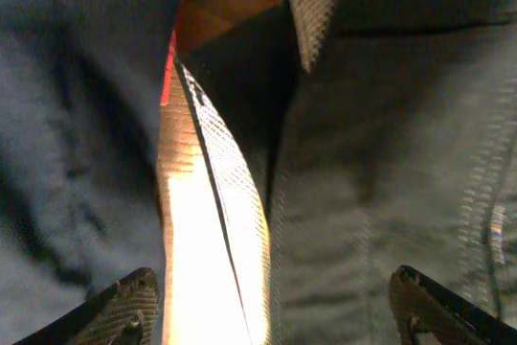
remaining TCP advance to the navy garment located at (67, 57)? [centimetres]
1.9 centimetres
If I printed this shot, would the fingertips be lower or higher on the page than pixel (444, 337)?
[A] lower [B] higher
B
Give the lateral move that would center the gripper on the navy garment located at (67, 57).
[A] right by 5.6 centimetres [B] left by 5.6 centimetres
B
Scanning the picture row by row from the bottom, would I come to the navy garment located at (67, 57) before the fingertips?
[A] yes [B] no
B
